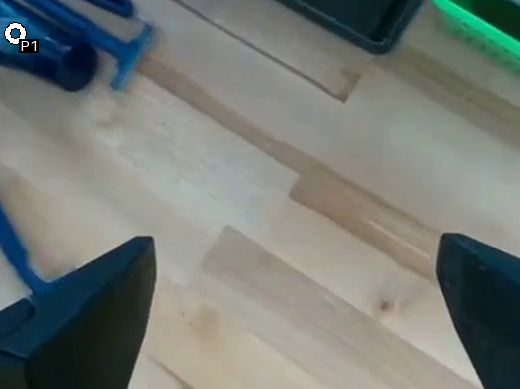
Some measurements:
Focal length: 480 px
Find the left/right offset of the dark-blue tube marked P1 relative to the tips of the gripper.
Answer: I'd say 14.4 cm left.
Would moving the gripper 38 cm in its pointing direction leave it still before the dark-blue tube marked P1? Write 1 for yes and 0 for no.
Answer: 0
